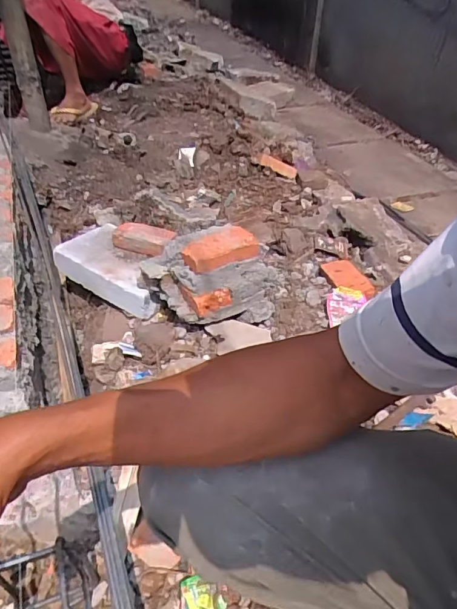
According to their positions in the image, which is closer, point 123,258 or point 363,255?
point 123,258

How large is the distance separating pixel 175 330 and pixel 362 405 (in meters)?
0.693

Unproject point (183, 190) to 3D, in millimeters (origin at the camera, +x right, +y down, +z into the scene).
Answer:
(-156, -392, 1570)

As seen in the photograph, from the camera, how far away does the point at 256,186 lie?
1.608m

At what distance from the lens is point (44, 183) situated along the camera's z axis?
156.0cm

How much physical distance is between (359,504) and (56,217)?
1.426 meters

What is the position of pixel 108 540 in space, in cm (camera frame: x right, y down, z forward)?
(-16.4, 32.4, 62.3)

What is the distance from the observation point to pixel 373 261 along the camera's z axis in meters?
1.312

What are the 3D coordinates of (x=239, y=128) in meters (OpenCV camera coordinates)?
(0.044, -0.695, 1.795)

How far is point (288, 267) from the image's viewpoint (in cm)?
122.9

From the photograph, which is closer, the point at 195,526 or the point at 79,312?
the point at 195,526

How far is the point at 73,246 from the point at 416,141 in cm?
201.3

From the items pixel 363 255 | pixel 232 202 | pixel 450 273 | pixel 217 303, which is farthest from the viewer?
pixel 232 202

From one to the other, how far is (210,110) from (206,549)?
1866 mm

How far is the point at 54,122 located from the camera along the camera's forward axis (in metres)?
1.791

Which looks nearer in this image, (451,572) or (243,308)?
(451,572)

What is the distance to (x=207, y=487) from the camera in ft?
1.103

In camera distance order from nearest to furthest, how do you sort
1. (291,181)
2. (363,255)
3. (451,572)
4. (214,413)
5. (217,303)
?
(214,413) → (451,572) → (217,303) → (363,255) → (291,181)

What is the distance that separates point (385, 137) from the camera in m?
2.485

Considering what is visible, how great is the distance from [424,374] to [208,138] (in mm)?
1565

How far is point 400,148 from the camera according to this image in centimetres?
237.1

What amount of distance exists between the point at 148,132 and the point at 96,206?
457 mm

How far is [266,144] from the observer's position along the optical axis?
6.153 feet
